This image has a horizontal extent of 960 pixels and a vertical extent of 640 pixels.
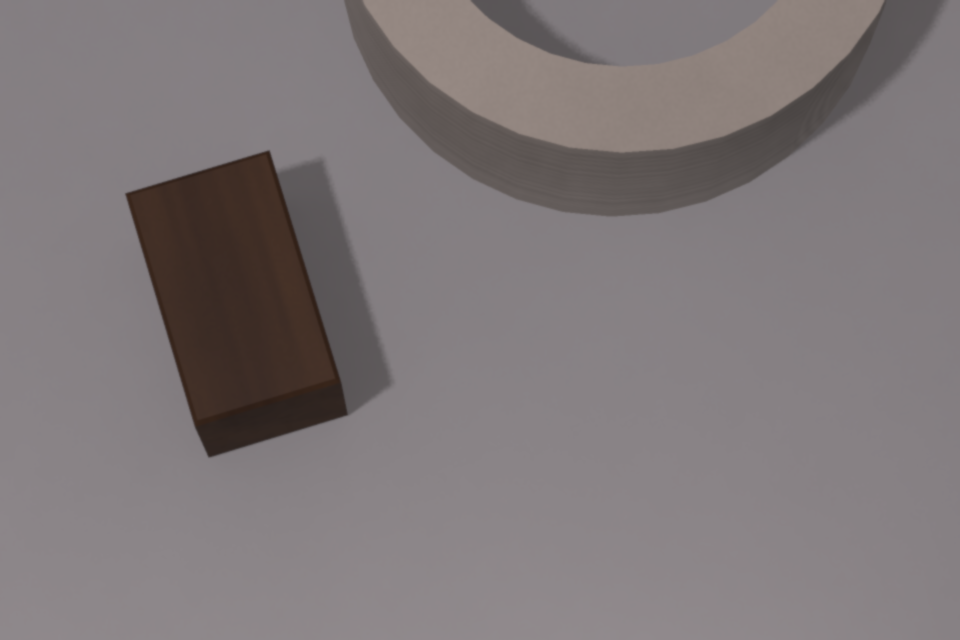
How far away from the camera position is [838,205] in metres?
0.65

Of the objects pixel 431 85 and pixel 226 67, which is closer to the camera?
pixel 431 85

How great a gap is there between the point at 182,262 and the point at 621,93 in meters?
0.09

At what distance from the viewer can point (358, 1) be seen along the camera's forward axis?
620mm

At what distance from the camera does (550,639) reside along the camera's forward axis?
2.085ft

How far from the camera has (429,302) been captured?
0.65 meters

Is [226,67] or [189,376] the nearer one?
[189,376]

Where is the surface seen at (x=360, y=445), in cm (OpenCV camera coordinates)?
(-2.3, 2.4, 64.3)

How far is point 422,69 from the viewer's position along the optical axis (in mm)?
609

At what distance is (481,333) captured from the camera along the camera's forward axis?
648 mm

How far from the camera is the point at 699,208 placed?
0.65m

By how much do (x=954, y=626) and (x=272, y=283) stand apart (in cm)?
14.5

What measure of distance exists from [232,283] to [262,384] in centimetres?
2.0

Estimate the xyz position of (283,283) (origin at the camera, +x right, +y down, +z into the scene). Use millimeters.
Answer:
(-36, -7, 615)

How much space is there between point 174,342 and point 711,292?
4.25 inches

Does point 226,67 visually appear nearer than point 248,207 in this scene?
No

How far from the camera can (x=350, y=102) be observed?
2.158ft
